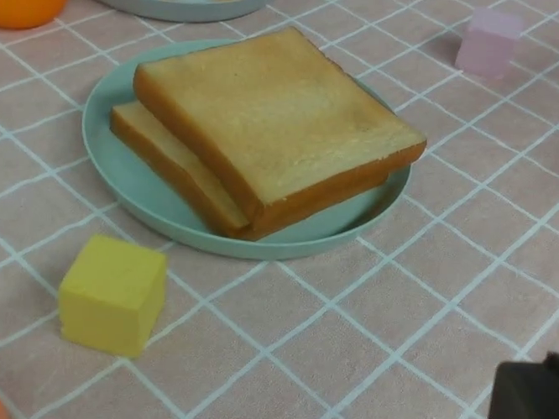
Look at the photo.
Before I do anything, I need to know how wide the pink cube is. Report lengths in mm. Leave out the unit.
40
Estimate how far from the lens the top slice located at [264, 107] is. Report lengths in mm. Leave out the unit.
448
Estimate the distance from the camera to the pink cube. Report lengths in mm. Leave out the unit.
600
